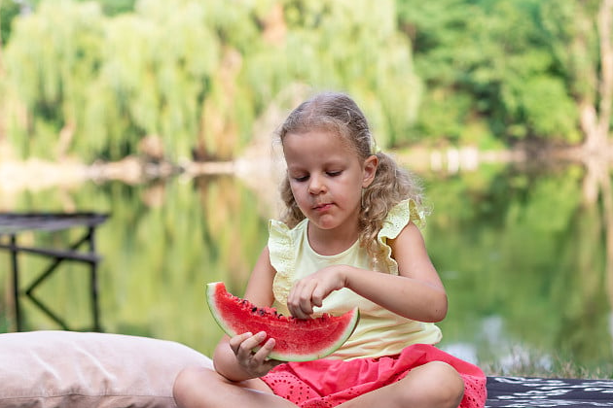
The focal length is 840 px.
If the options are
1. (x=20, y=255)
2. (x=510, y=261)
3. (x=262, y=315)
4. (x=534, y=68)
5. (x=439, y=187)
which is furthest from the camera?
(x=534, y=68)

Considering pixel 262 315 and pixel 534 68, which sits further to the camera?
pixel 534 68

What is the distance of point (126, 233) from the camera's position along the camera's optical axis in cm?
1491

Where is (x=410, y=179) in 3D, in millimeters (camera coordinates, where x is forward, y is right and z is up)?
(2763, 342, 82)

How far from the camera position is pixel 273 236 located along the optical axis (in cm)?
278

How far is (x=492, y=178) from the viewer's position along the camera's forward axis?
2492 cm

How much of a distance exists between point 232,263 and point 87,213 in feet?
11.9

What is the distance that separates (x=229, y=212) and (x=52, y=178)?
1263 cm

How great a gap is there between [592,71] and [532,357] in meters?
30.6

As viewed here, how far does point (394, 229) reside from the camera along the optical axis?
101 inches

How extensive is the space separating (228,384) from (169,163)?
1069 inches

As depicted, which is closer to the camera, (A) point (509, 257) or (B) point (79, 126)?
(A) point (509, 257)

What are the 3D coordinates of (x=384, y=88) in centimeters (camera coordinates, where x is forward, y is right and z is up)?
(2231, 209, 308)

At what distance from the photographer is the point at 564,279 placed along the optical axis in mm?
10172

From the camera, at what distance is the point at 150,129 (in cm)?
2259

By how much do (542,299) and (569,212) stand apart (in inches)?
279

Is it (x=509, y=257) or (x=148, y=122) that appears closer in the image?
(x=509, y=257)

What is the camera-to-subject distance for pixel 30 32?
78.4 ft

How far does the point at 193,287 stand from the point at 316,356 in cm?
834

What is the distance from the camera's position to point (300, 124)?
247 cm

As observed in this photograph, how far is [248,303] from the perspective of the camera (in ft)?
8.07

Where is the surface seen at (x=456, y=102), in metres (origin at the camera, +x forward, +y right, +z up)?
(36.84, 6.62, 4.48)

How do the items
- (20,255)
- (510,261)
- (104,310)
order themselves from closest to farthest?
(104,310) < (510,261) < (20,255)
